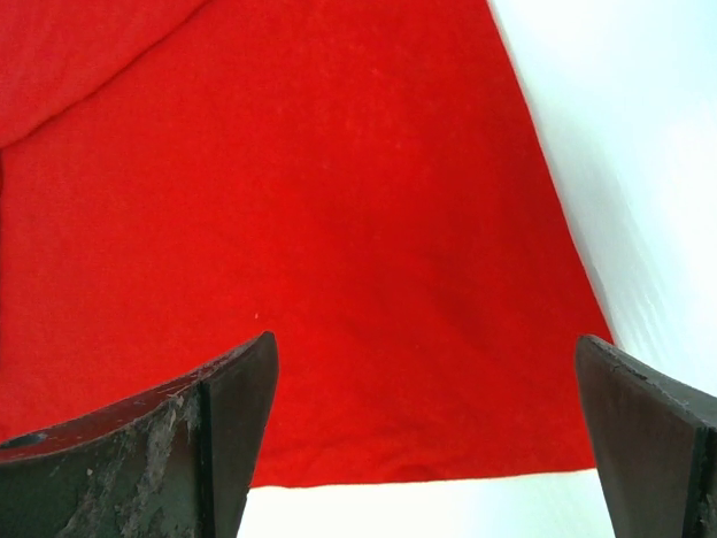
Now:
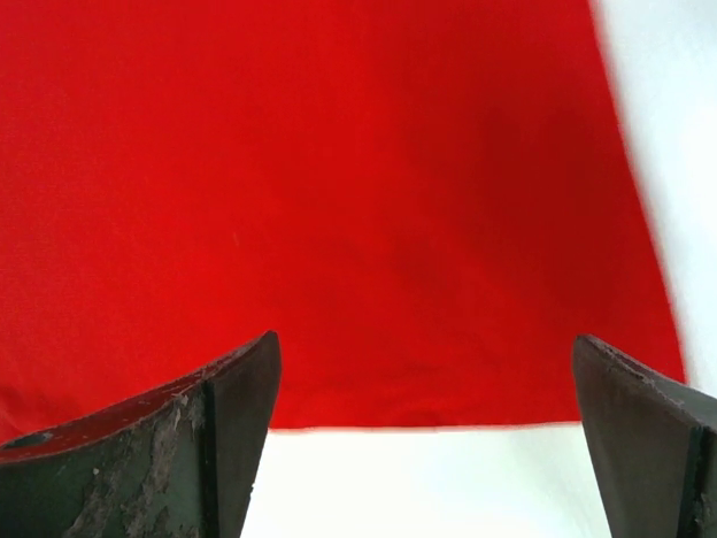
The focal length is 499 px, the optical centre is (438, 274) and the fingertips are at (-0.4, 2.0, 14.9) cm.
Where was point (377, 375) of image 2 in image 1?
[372, 433]
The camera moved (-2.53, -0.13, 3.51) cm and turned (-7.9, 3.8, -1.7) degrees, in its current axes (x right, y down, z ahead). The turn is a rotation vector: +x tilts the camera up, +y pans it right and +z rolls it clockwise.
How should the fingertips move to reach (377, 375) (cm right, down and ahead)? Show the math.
Same point in image 1: (372, 433)
Lens distortion: small
Without the rotation = (372, 433) rotated by (7.9, -3.8, 1.7) degrees = (337, 359)
Disparity in x = 337 - 377 = -40 px
Pixels from centre = 337 - 438 = -101 px
Depth = (focal length × move right - pixels from centre × move ahead) / disparity = (499 × (-2.53) - (-101) × 3.51) / (-40) = (-1262.47 - (-354.51)) / (-40) = -907.96 / (-40) = 22.7 cm
Right of the camera = (x - centre x) × depth / focal length = (377 - 438) × 22.7 / 499 = -2.8 cm
Down from the camera = (y - centre y) × depth / focal length = (375 - 274) × 22.7 / 499 = 4.6 cm
From the fingertips = (right, down, depth) - fingertips = (-2.8, 4.6, 22.7) - (-0.4, 2.0, 14.9) = (-2.4, 2.6, 7.8) cm
Between the fingers? no
